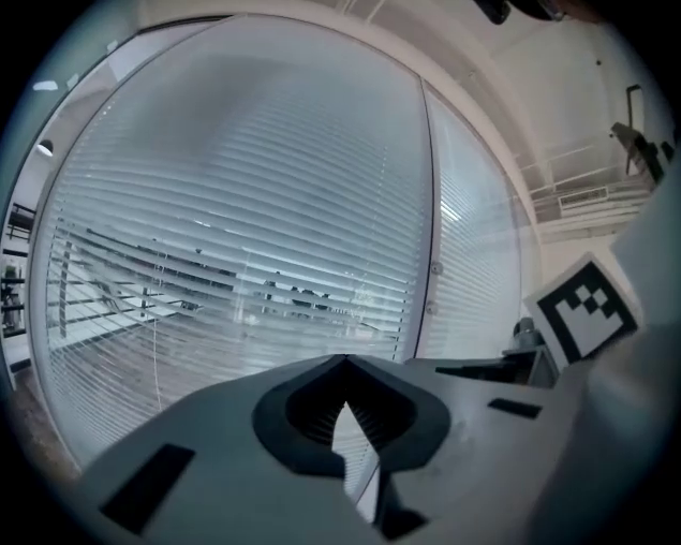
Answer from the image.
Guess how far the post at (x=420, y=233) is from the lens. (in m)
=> The depth of the post at (x=420, y=233) is 0.404 metres.
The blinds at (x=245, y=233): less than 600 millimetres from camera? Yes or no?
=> Yes.
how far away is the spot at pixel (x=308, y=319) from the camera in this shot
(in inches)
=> Looking through the camera, the spot at pixel (x=308, y=319) is about 11.3 inches away.
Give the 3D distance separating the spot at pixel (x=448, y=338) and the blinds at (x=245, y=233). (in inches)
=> The 3D distance between the spot at pixel (x=448, y=338) and the blinds at (x=245, y=233) comes to 23.9 inches.
